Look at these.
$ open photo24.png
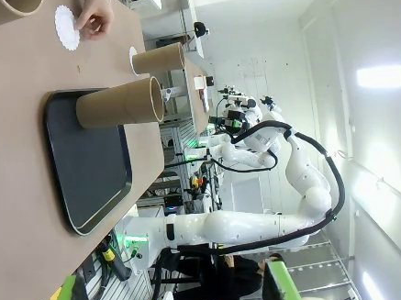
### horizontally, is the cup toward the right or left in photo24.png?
left

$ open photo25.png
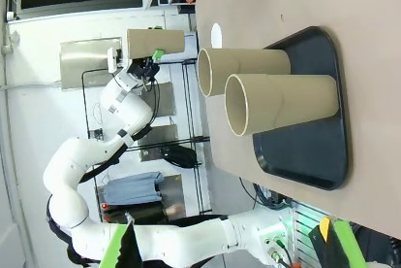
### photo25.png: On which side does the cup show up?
right

